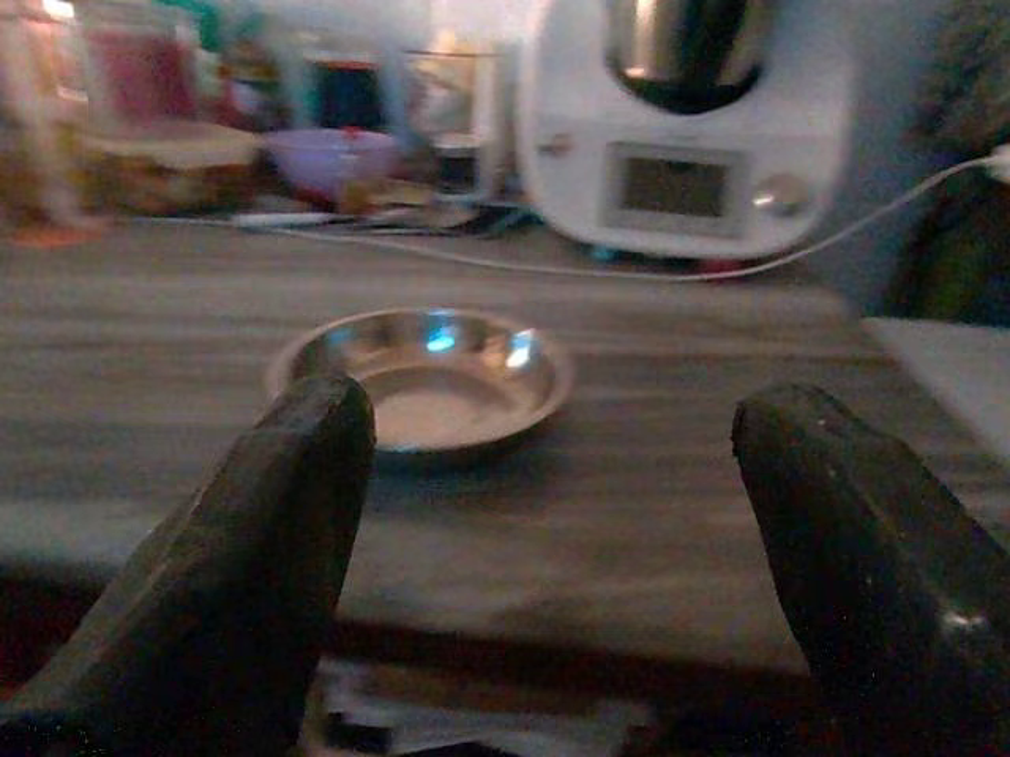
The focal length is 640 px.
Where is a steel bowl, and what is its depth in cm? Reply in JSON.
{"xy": [458, 382], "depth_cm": 33.5}
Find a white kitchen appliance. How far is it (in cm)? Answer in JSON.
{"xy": [734, 180], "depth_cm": 54.4}
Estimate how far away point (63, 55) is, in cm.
53.0
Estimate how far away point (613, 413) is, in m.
0.335
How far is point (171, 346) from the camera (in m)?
0.375
